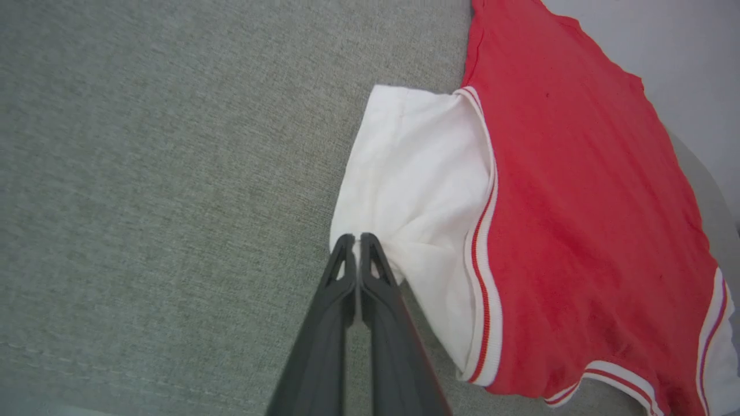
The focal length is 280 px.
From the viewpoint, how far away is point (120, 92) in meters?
0.120

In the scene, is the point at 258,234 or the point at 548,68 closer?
the point at 258,234

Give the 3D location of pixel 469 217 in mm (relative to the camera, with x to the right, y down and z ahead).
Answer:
(55, 10, 154)

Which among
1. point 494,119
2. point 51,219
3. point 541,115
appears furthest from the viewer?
point 541,115

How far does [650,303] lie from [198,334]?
32.0 centimetres

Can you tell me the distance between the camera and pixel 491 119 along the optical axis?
18.7 cm

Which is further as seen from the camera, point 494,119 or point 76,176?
point 494,119

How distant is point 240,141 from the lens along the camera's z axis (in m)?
0.133

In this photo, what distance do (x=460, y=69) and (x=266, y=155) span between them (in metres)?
0.148

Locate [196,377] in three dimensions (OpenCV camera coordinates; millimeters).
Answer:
(-72, 75, 117)

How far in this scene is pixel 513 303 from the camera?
153 millimetres

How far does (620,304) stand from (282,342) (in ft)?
0.790

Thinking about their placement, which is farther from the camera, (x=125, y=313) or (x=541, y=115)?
(x=541, y=115)

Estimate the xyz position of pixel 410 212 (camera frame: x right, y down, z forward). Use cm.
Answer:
(2.1, 0.6, 13.7)

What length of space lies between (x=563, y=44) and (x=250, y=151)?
28.8 centimetres

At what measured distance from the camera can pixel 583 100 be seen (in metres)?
0.247

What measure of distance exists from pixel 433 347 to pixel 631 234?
0.207 m

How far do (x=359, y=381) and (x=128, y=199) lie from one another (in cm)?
13.2

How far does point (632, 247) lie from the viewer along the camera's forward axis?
226 millimetres

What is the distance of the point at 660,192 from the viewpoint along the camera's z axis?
27.0 cm

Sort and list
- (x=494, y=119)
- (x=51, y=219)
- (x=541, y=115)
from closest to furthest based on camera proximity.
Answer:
(x=51, y=219), (x=494, y=119), (x=541, y=115)

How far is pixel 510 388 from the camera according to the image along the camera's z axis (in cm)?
14.6

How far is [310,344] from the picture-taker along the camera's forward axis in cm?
6.1
